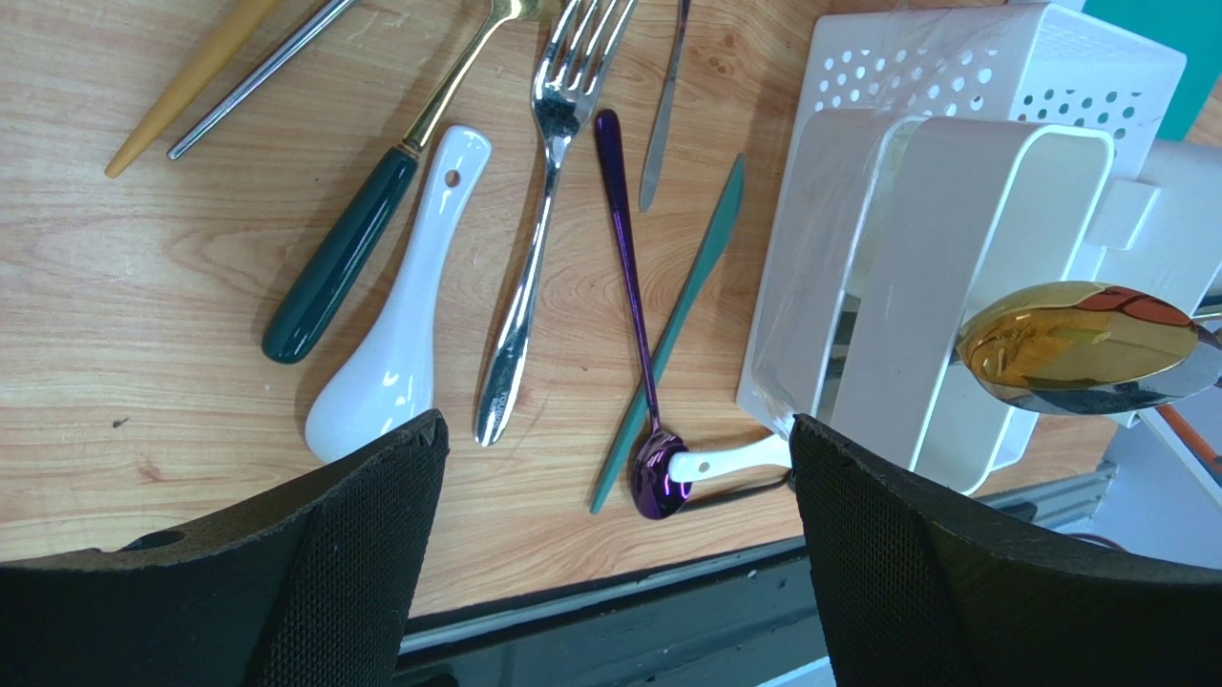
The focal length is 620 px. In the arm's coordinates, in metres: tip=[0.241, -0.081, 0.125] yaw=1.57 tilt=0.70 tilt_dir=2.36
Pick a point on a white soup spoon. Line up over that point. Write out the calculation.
White soup spoon: at (395, 315)
Going straight down, the gripper lands at: (464, 293)
Error right in the image ≈ -0.029 m
Error up in the image ≈ 0.000 m
Image right, in the arm's axes = (cos(yaw), sin(yaw)) = (cos(1.57), sin(1.57)) = (0.001, 1.000)
Image up, in the arm's axes = (-sin(yaw), cos(yaw)) = (-1.000, 0.001)
Move = error right × image right + error up × image up = -0.029 × (0.001, 1.000) + 0.000 × (-1.000, 0.001) = (0.000, -0.029) m
Goal = tip + move = (0.241, -0.081) + (0.000, -0.029) = (0.241, -0.110) m
Length of the move = √(0.000² + (-0.029)²) = 0.029 m
Lined up already (within 0.02 m)? 0.029 ≥ 0.02, so no
